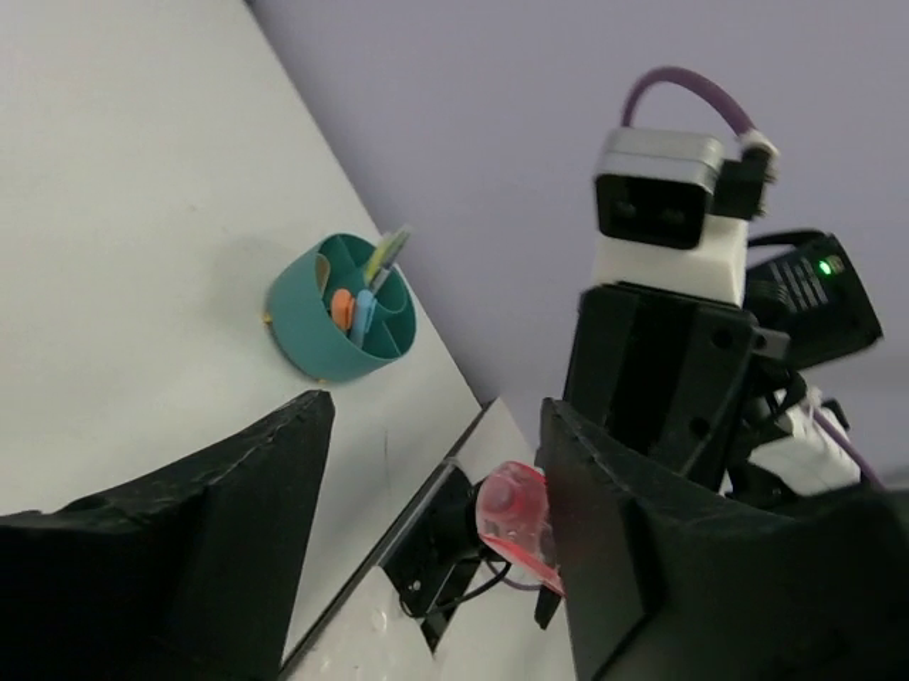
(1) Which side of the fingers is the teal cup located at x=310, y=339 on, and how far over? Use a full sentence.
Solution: The left/right gap between the gripper fingers and the teal cup located at x=310, y=339 measures 13.9 cm left.
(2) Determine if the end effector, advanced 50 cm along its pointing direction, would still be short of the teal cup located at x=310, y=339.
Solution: nope
